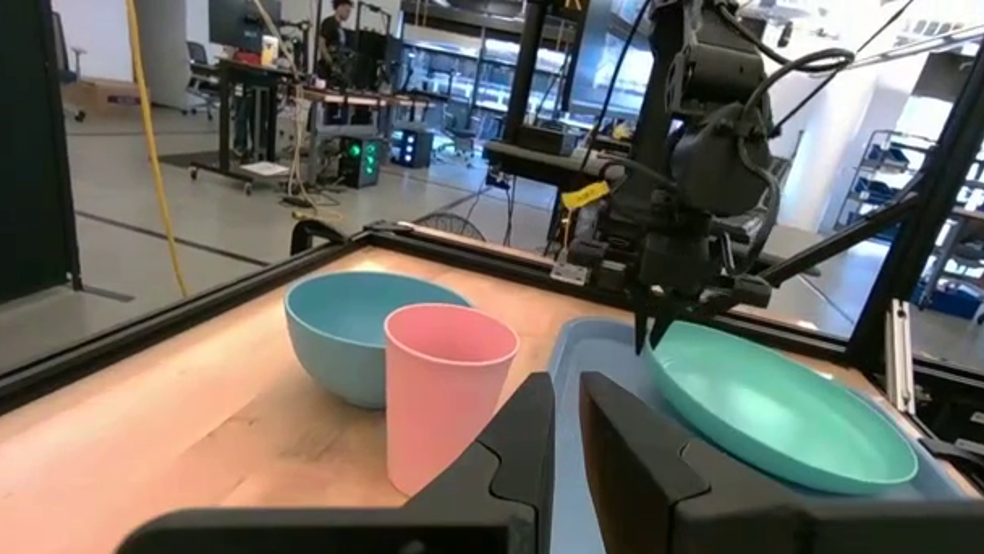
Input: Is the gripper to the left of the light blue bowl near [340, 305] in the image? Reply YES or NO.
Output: NO
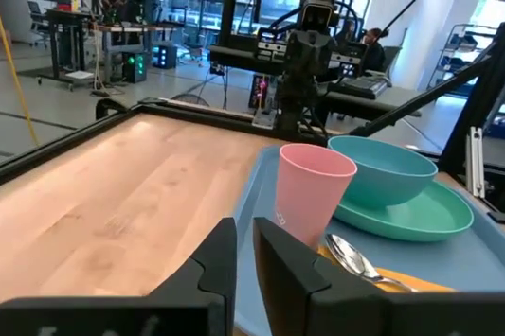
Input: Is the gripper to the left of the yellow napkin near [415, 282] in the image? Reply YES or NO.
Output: YES
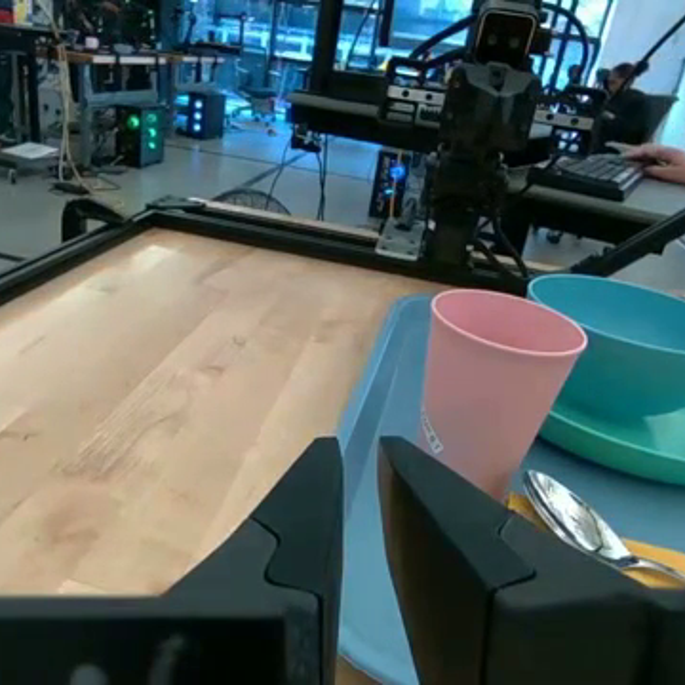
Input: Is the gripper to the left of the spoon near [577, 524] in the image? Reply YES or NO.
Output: YES
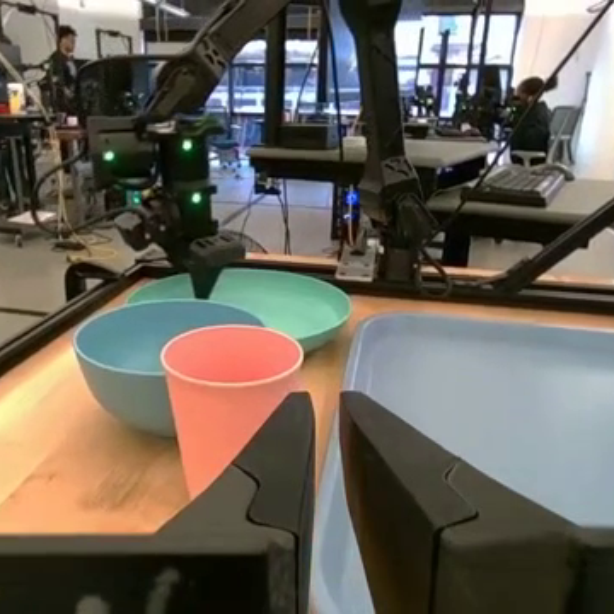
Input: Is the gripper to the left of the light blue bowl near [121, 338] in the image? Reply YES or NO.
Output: NO
